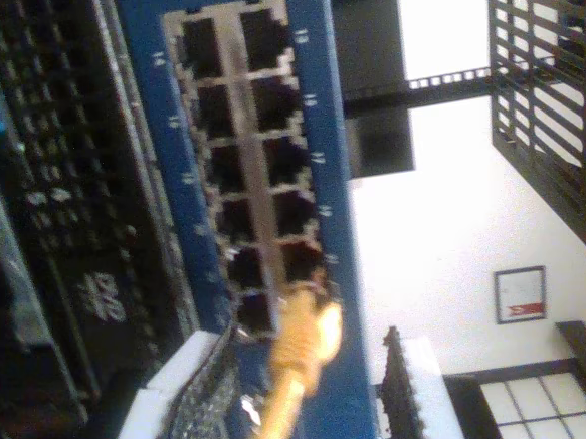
What's nearer the camera in this picture, the point at column 49, row 24 or the switch at column 245, row 164?
The point at column 49, row 24

What's the depth of the point at column 98, row 386 in this frame (centimetres)?
15.8 centimetres

Give the depth of the point at column 398, row 240 relative to the camera. Measure in centimetres.
395.5 centimetres

